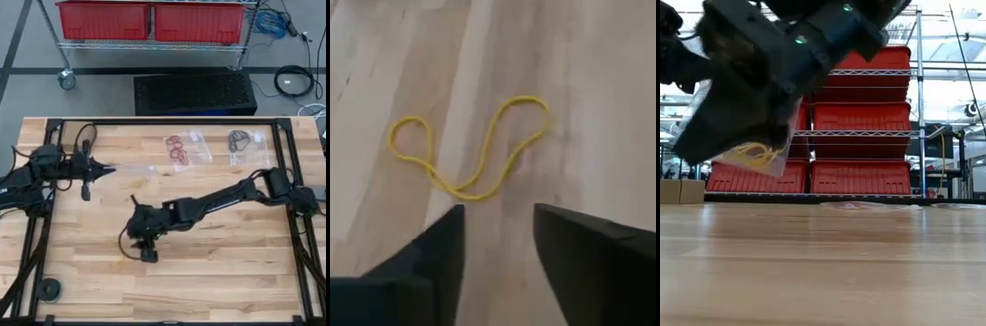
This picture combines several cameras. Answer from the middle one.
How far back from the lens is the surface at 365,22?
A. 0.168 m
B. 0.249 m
B.

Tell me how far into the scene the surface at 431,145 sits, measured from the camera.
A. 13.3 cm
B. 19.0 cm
B.

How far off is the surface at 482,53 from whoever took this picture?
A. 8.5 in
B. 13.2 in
A.

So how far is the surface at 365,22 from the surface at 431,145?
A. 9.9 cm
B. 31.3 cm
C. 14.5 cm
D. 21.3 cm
C.

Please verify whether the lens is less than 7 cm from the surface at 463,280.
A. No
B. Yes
A.

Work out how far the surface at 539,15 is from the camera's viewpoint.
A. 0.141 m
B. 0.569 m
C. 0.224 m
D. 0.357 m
C.

